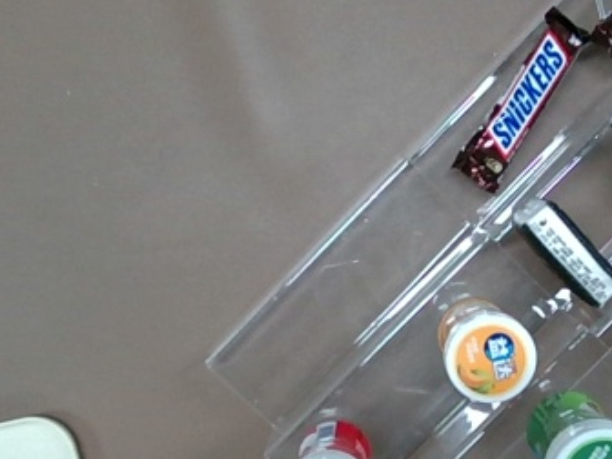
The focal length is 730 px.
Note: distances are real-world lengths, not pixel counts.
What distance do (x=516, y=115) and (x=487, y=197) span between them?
0.258 ft

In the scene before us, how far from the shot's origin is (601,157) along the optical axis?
55.5 centimetres

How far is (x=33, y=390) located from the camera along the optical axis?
612 millimetres

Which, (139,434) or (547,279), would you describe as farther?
(139,434)

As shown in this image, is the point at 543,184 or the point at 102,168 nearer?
the point at 543,184

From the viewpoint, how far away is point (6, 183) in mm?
608

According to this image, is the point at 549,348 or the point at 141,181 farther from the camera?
the point at 141,181

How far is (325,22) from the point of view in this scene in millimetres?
581

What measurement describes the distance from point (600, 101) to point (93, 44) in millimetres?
394

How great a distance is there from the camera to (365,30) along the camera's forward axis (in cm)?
57.8

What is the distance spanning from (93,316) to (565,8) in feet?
1.453

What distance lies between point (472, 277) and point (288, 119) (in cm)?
19.2

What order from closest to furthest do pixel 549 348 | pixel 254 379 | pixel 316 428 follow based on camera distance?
pixel 316 428, pixel 549 348, pixel 254 379

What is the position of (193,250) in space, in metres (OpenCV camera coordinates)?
(-0.088, 0.017, 0.595)

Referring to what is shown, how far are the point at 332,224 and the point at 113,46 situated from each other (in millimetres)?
214

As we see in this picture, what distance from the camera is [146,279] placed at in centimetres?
59.9

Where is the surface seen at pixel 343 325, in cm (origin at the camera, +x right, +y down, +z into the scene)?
(3.0, 7.7, 58.1)

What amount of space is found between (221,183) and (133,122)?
0.261 feet

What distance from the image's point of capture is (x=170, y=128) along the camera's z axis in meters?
0.596

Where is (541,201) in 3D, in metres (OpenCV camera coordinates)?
(0.145, -0.018, 0.434)

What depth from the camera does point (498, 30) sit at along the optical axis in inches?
22.27

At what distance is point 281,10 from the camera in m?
0.585

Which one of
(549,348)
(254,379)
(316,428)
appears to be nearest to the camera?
(316,428)
